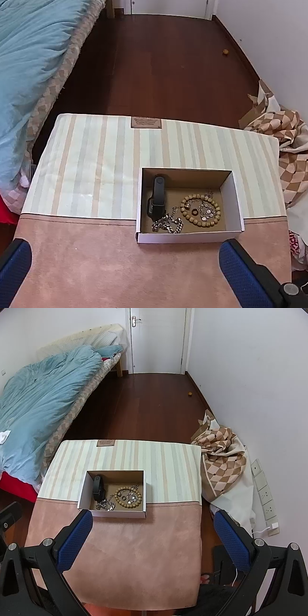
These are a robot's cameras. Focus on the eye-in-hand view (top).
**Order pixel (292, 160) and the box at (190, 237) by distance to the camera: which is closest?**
The box at (190, 237), it seems.

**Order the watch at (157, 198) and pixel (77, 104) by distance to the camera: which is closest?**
The watch at (157, 198), it seems.

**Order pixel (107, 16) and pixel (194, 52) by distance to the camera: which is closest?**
Pixel (194, 52), it seems.

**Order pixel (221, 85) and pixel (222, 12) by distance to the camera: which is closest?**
Pixel (221, 85), it seems.

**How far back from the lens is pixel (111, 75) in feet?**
The camera is 4.6 ft from pixel (111, 75).

